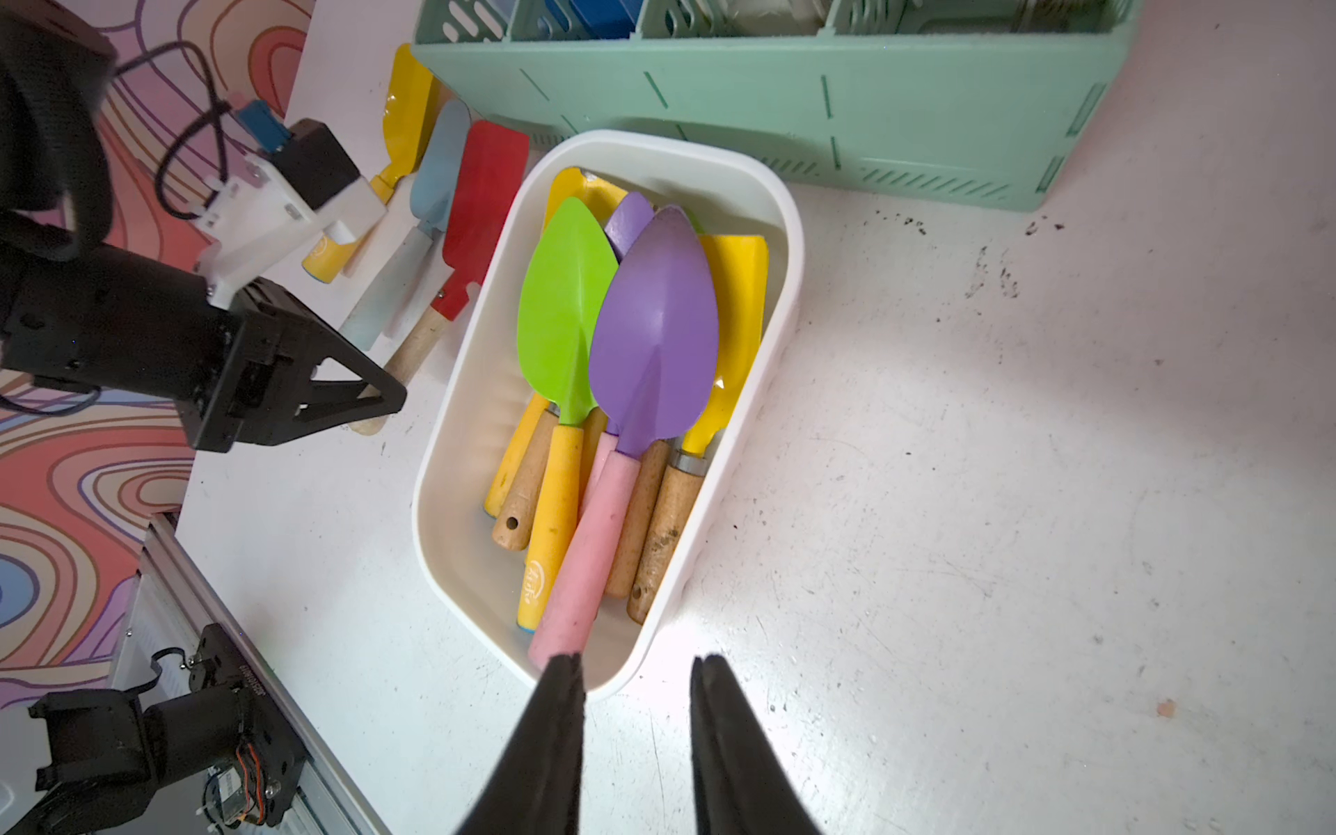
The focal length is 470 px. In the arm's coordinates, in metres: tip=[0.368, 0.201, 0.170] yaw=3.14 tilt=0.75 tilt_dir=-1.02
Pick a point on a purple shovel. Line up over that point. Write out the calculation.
Purple shovel: at (655, 325)
Where the gripper would land: (785, 571)
Gap right in the image ≈ -0.049 m
Gap up in the image ≈ 0.112 m
Image right, in the arm's axes = (cos(yaw), sin(yaw)) = (cos(3.14), sin(3.14)) = (-1.000, 0.002)
Image up, in the arm's axes = (-sin(yaw), cos(yaw)) = (-0.002, -1.000)
Move = gap right × image right + gap up × image up = -0.049 × (-1.000, 0.002) + 0.112 × (-0.002, -1.000) = (0.049, -0.112) m
Goal = tip + move = (0.368, 0.201) + (0.049, -0.112) = (0.417, 0.089) m
Length of the move = √(0.049² + (-0.112)²) = 0.122 m
Lined up to begin with (within 0.02 m)? 0.122 ≥ 0.02, so no
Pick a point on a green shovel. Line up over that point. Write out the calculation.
Green shovel: at (568, 303)
Where the gripper would land: (785, 571)
Gap right in the image ≈ -0.102 m
Gap up in the image ≈ 0.133 m
Image right, in the arm's axes = (cos(yaw), sin(yaw)) = (cos(3.14), sin(3.14)) = (-1.000, 0.002)
Image up, in the arm's axes = (-sin(yaw), cos(yaw)) = (-0.002, -1.000)
Move = gap right × image right + gap up × image up = -0.102 × (-1.000, 0.002) + 0.133 × (-0.002, -1.000) = (0.102, -0.133) m
Goal = tip + move = (0.368, 0.201) + (0.102, -0.133) = (0.470, 0.068) m
Length of the move = √(0.102² + (-0.133)²) = 0.168 m
Lined up to begin with (within 0.02 m)? 0.168 ≥ 0.02, so no
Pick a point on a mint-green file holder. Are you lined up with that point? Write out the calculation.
Mint-green file holder: at (795, 94)
Where the gripper would land: (785, 571)
Gap right in the image ≈ 0.024 m
Gap up in the image ≈ 0.187 m
Image right, in the arm's axes = (cos(yaw), sin(yaw)) = (cos(3.14), sin(3.14)) = (-1.000, 0.002)
Image up, in the arm's axes = (-sin(yaw), cos(yaw)) = (-0.002, -1.000)
Move = gap right × image right + gap up × image up = 0.024 × (-1.000, 0.002) + 0.187 × (-0.002, -1.000) = (-0.024, -0.187) m
Goal = tip + move = (0.368, 0.201) + (-0.024, -0.187) = (0.344, 0.014) m
Length of the move = √((-0.024)² + (-0.187)²) = 0.189 m
Lined up (within 0.02 m)? 0.189 ≥ 0.02, so no
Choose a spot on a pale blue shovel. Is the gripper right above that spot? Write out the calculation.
Pale blue shovel: at (433, 188)
Where the gripper would land: (785, 571)
Gap right in the image ≈ -0.265 m
Gap up in the image ≈ 0.265 m
Image right, in the arm's axes = (cos(yaw), sin(yaw)) = (cos(3.14), sin(3.14)) = (-1.000, 0.002)
Image up, in the arm's axes = (-sin(yaw), cos(yaw)) = (-0.002, -1.000)
Move = gap right × image right + gap up × image up = -0.265 × (-1.000, 0.002) + 0.265 × (-0.002, -1.000) = (0.264, -0.266) m
Goal = tip + move = (0.368, 0.201) + (0.264, -0.266) = (0.632, -0.065) m
Length of the move = √(0.264² + (-0.266)²) = 0.375 m
Lined up (within 0.02 m)? 0.375 ≥ 0.02, so no
